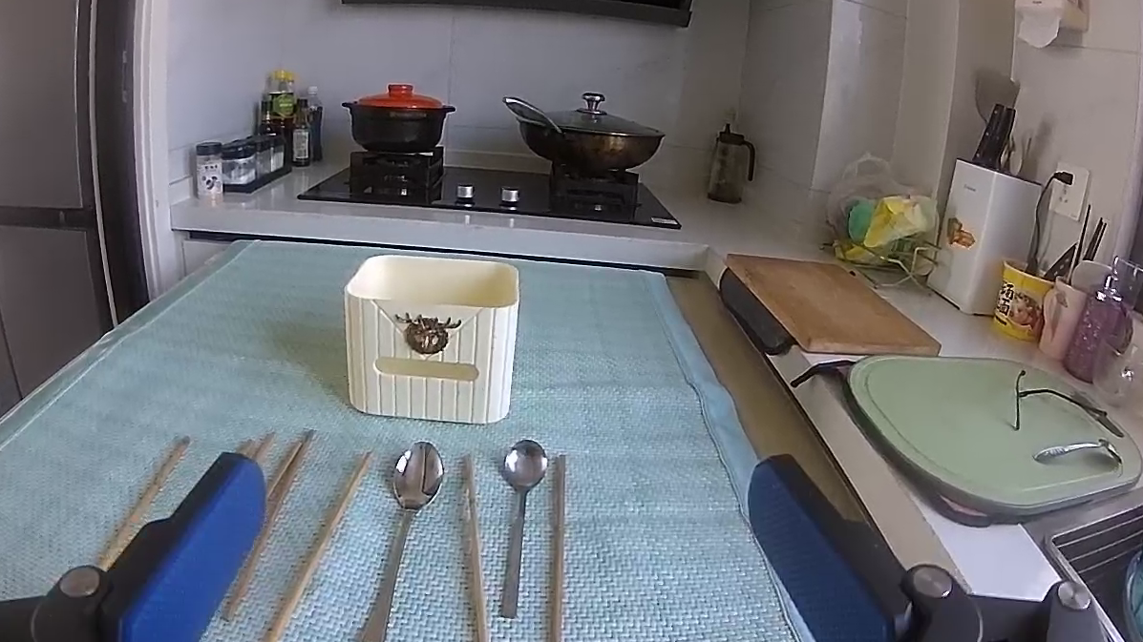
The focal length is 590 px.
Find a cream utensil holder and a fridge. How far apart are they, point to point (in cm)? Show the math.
Cream utensil holder: at (431, 326), depth ≈ 51.5 cm
Fridge: at (12, 244), depth ≈ 100.0 cm
Gap across the image ≈ 107.7 cm
Depth gap = 100.0 − 51.5 = 48.5 cm
Straight-line distance = √(gap across the image² + depth gap²) = √(107.7² + 48.5²) = 118.1 cm
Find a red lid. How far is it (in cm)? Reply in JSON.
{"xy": [399, 93], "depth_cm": 121.1}
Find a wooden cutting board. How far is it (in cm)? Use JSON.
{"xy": [829, 308], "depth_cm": 68.5}
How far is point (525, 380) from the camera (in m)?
0.642
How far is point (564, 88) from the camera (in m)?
1.450
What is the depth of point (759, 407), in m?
0.609
